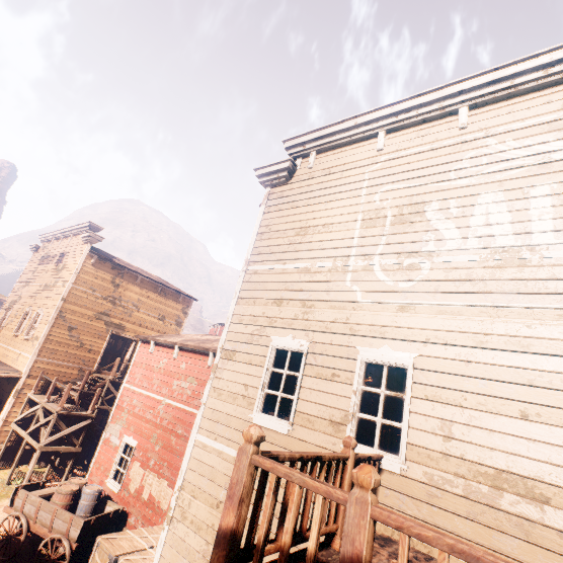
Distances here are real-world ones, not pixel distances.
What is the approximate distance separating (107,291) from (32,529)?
12008mm

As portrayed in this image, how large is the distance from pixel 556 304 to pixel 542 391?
47.0 inches

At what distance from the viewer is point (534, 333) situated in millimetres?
4413

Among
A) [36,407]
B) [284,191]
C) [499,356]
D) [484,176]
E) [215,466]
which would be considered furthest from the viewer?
[36,407]

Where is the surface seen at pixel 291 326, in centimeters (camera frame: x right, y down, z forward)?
(21, 93, 686)

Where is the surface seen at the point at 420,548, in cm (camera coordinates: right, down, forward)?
(179, 341, 429)

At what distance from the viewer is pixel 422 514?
4.41 metres

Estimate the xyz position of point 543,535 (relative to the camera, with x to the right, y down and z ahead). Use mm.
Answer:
(2929, 2825, 3715)

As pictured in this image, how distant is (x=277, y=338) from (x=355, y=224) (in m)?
2.97

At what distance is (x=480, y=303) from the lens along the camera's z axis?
4937 mm

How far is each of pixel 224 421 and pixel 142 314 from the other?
16395mm

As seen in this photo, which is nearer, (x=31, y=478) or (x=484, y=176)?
(x=484, y=176)

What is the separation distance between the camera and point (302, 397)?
6079 mm

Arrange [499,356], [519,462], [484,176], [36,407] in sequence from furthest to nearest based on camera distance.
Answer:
[36,407] > [484,176] > [499,356] > [519,462]

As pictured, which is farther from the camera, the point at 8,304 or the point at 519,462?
the point at 8,304

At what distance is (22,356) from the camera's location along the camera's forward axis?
1746 centimetres

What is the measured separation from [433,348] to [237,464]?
367 centimetres

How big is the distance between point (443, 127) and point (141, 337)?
46.0 ft

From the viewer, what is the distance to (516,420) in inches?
165

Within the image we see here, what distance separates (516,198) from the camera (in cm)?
520

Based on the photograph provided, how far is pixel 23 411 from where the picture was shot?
1651 centimetres

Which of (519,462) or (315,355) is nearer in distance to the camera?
(519,462)

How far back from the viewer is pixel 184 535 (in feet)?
21.0
